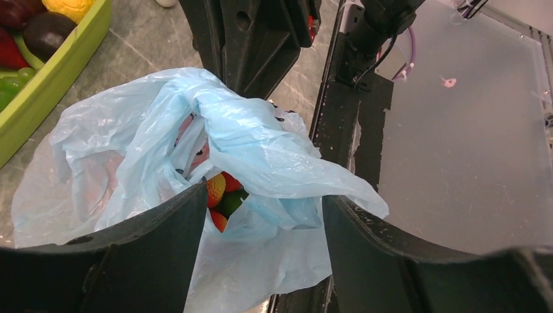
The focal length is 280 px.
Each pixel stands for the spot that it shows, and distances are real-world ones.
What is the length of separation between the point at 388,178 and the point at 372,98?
0.147 meters

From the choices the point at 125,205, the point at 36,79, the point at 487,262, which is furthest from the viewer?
the point at 36,79

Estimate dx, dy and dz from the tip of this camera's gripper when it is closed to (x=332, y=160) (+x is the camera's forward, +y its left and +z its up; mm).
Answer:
(285, -94, 14)

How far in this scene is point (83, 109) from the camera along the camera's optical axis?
0.159m

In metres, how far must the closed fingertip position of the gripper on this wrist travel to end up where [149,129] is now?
0.071

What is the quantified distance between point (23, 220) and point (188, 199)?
0.605 ft

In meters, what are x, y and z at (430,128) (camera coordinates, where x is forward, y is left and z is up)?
(0.510, -0.282, 0.054)

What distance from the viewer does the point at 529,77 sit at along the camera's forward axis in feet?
2.159

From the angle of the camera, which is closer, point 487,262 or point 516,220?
point 487,262

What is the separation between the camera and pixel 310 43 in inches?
7.45

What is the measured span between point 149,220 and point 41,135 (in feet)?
1.146

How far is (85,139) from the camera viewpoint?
0.164 m

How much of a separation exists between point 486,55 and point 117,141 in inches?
30.72

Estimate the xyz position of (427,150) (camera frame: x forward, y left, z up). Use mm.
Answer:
(491, -266, 14)

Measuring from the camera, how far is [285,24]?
0.166 metres

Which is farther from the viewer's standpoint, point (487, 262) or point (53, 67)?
point (53, 67)

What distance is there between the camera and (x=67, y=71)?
1.083ft

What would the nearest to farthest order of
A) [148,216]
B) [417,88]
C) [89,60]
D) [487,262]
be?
[487,262] → [148,216] → [89,60] → [417,88]

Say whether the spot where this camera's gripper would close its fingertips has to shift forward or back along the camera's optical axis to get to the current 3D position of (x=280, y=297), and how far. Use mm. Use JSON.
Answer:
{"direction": "forward", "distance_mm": 198}

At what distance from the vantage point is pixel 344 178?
134 mm

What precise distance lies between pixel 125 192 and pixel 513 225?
605 millimetres

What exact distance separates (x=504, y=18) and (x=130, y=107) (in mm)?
938

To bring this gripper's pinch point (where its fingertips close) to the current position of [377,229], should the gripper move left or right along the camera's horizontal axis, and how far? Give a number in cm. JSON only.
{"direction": "right", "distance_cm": 3.8}

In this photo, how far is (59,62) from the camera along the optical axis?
0.297 meters

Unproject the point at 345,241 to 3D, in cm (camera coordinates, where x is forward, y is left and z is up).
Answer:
(10.2, -2.5, -3.0)

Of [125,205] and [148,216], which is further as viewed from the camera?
[125,205]

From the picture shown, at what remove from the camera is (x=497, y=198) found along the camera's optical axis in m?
0.497
